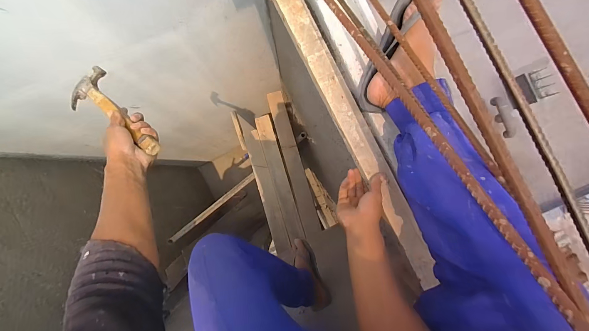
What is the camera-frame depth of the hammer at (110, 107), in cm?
53.2
